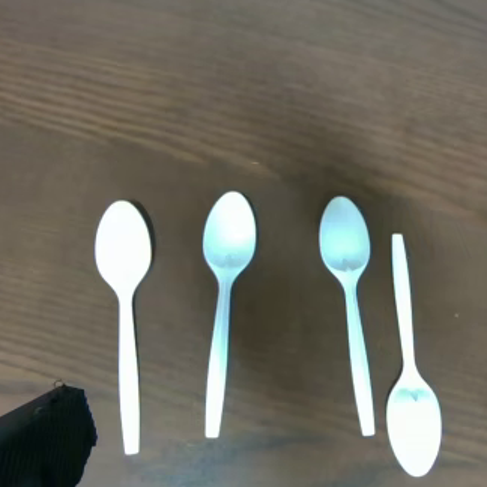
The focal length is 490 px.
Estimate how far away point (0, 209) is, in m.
0.35
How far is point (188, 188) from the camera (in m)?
0.37
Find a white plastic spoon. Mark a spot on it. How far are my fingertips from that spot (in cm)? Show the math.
Where the fingertips would meet: pixel (308, 413), depth: about 9.5 cm
White plastic spoon: pixel (124, 245), depth: about 34.1 cm
Forward = object depth - fingertip depth = 34.1 - 9.5 = 24.6 cm
Right of the fingertips: about -13.2 cm
Down from the fingertips: about -3.0 cm
Distance = sqrt(forward^2 + right^2 + down^2) = sqrt(24.6^2 + (-13.2)^2 + (-3.0)^2) = 28.1 cm
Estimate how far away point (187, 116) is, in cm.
39.5
